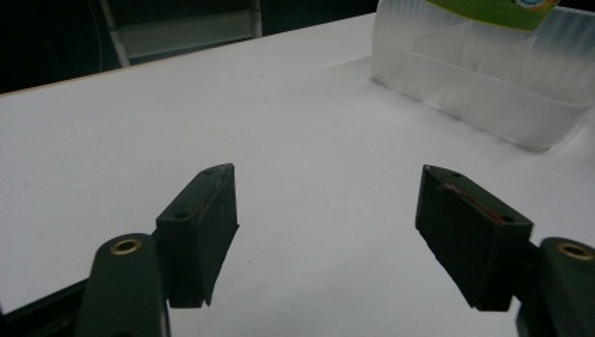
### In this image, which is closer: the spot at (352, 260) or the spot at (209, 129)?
The spot at (352, 260), it seems.

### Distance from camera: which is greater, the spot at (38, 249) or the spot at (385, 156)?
My answer is the spot at (385, 156).

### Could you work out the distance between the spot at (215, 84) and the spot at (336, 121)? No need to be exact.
My estimate is 6 inches.

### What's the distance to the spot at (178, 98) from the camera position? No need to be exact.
13 inches, roughly.

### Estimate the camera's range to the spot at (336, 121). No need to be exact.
I'd say 12 inches.

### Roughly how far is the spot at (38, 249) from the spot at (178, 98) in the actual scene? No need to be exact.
Around 8 inches, point to point.

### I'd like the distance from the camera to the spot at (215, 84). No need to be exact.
The spot at (215, 84) sits about 15 inches away.

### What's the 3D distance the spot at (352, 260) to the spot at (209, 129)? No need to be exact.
Around 7 inches, point to point.

